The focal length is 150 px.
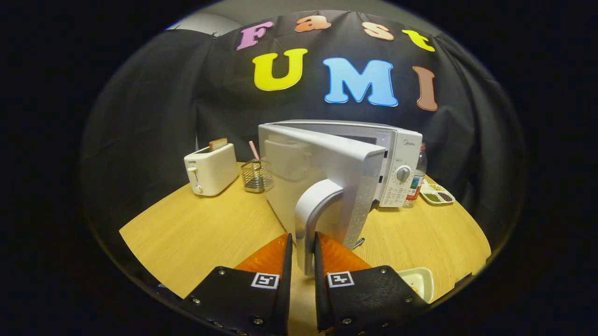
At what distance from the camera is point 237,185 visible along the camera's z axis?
55.0 cm

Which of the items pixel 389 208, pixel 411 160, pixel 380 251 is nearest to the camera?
pixel 380 251

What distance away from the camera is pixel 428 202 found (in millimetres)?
386

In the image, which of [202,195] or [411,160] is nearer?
[411,160]

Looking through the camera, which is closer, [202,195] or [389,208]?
[389,208]

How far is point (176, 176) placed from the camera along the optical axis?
2.311ft

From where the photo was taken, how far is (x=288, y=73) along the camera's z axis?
61.4 cm

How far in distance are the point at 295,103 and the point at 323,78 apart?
0.667 ft

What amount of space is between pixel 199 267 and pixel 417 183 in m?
0.595

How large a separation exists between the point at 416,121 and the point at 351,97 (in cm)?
34.9

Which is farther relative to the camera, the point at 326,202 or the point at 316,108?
the point at 316,108

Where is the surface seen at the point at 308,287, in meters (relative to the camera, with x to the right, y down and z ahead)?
(0.008, 0.222, 0.191)

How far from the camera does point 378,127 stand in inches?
11.66

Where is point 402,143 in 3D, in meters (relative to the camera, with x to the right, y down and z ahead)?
(0.226, -0.081, 0.288)

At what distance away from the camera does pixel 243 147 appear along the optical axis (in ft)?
2.724

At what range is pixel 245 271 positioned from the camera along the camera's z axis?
0.068 m

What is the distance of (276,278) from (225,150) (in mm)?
559

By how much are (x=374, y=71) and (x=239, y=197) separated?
847 millimetres

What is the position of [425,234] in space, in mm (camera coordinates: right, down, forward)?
(315, 177, 266)

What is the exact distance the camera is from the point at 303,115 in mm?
692

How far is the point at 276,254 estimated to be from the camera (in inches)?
3.90

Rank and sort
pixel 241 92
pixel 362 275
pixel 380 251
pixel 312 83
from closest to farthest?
1. pixel 362 275
2. pixel 380 251
3. pixel 312 83
4. pixel 241 92

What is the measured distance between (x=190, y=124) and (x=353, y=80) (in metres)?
0.995
